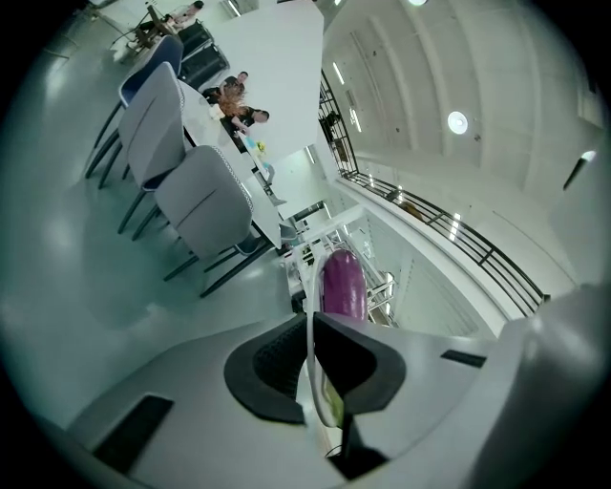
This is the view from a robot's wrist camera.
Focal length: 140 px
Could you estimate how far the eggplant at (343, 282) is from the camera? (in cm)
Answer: about 13.6 centimetres
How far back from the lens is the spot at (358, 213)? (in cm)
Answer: about 369.4 centimetres
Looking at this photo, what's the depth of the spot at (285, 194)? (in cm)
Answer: about 642.5 centimetres
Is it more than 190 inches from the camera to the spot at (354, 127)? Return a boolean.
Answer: true
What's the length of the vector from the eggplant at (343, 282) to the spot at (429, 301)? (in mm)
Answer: about 4404 millimetres
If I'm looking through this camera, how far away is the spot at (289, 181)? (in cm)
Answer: about 611.4 centimetres
